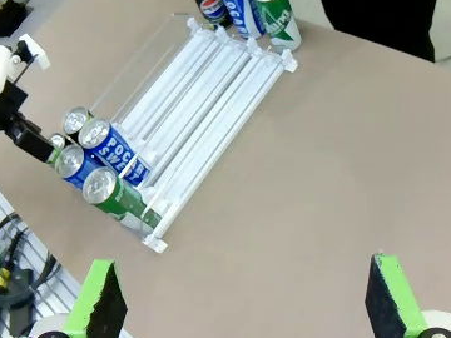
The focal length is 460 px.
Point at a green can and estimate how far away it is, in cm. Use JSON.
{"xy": [105, 190], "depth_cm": 56.1}
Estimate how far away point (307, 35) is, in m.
0.781
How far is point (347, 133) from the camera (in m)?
0.662
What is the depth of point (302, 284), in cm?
56.7
